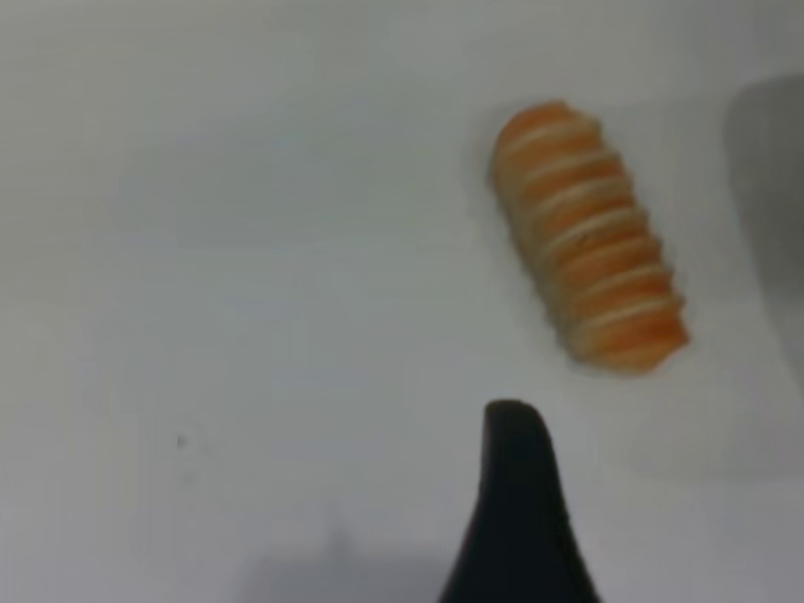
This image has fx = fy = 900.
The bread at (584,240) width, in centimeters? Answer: 6.2 cm
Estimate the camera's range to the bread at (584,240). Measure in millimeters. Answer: 441 mm
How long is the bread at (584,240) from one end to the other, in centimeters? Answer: 14.6 cm
